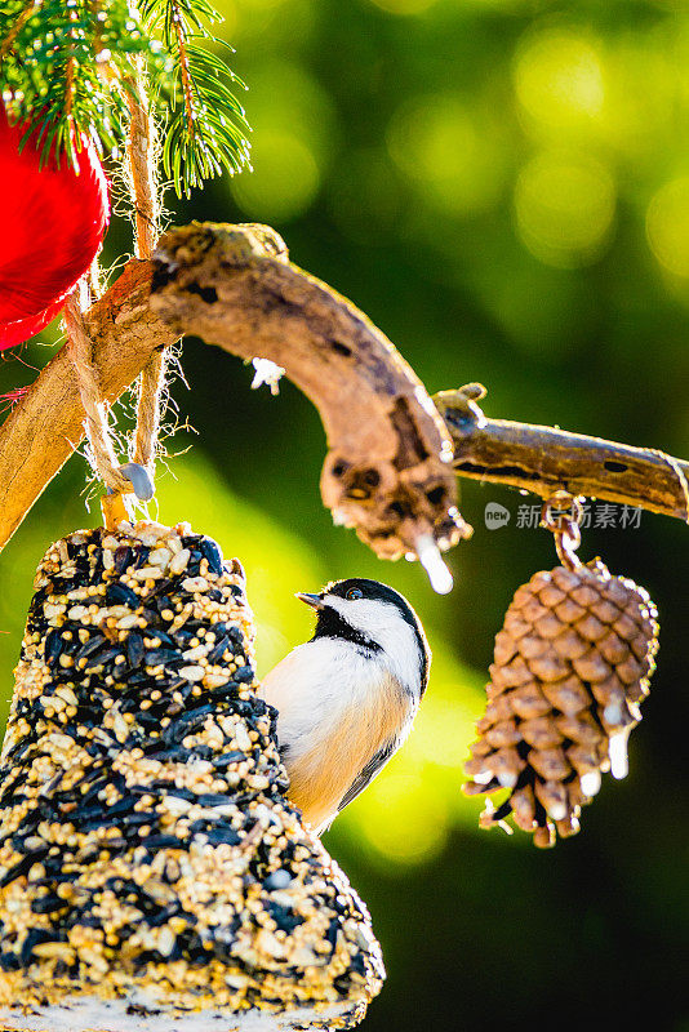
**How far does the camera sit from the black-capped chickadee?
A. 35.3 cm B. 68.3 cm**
B

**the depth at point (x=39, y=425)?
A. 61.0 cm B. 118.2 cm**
A

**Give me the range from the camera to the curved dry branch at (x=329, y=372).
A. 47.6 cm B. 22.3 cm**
A

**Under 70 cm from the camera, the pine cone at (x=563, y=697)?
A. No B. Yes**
B

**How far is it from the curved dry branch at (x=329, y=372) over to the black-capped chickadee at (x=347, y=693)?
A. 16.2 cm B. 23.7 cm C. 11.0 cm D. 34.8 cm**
B

